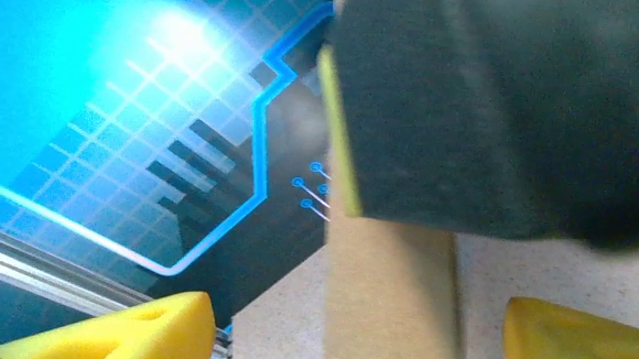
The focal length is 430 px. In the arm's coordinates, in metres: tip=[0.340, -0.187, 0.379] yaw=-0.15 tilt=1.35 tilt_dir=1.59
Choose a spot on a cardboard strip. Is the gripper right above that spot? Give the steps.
Cardboard strip: pixel (391, 326)
Spot straight below the gripper: (371, 325)
Gap right in the picture ≈ 0.004 m
Gap up in the picture ≈ -0.001 m
Picture right, in the arm's axes = (cos(yaw), sin(yaw)) = (cos(-0.15), sin(-0.15)) = (0.989, -0.149)
Picture up, in the arm's axes = (-sin(yaw), cos(yaw)) = (0.149, 0.989)
Move = gap right × picture right + gap up × picture up = 0.004 × (0.989, -0.149) + (-0.001) × (0.149, 0.989) = (0.004, -0.002) m
New position = tip + move = (0.340, -0.187) + (0.004, -0.002) = (0.344, -0.189) m
Distance to move = √(0.004² + (-0.002)²) = 0.004 m
Lined up (within 0.02 m)? 0.004 < 0.02, so yes
